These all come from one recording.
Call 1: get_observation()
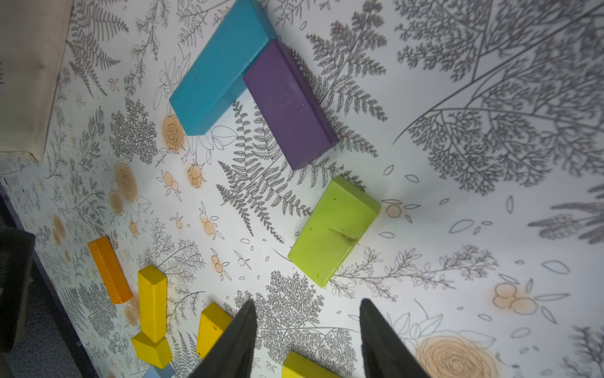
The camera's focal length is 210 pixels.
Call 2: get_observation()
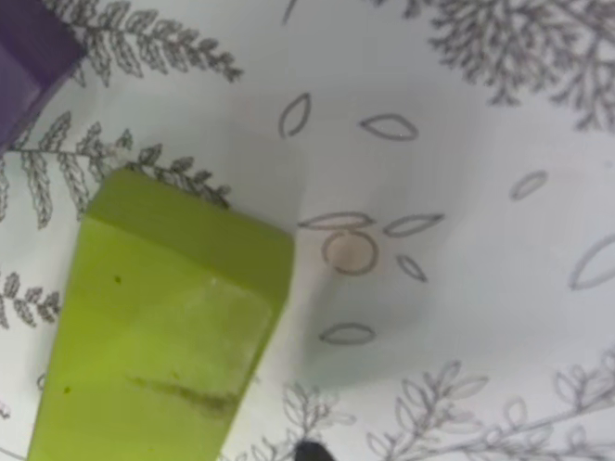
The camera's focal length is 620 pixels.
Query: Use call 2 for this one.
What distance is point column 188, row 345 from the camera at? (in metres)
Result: 0.093 m.
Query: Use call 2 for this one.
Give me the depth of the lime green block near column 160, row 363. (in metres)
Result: 0.095 m, roughly.
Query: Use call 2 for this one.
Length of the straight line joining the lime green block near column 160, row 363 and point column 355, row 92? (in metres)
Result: Approximately 0.046 m.
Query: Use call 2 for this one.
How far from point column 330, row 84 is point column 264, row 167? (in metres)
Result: Close to 0.015 m.
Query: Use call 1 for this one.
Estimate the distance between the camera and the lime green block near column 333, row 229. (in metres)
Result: It's about 0.122 m away.
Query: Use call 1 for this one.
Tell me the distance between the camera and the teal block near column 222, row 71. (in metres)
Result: Looks like 0.130 m.
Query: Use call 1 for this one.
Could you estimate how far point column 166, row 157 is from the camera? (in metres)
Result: The camera is 0.194 m from point column 166, row 157.
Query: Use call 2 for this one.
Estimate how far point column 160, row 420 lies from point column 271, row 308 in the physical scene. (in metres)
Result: Approximately 0.028 m.
